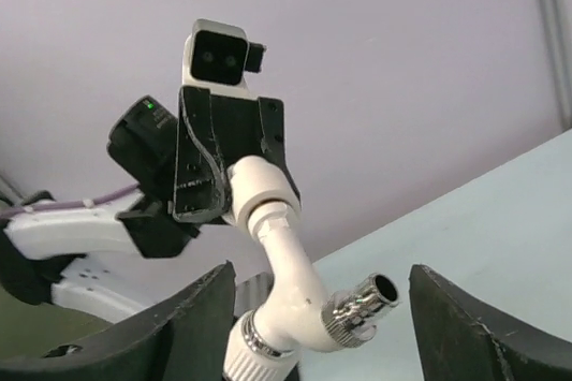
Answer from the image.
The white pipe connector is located 3.9 centimetres from the end effector's fingertips.
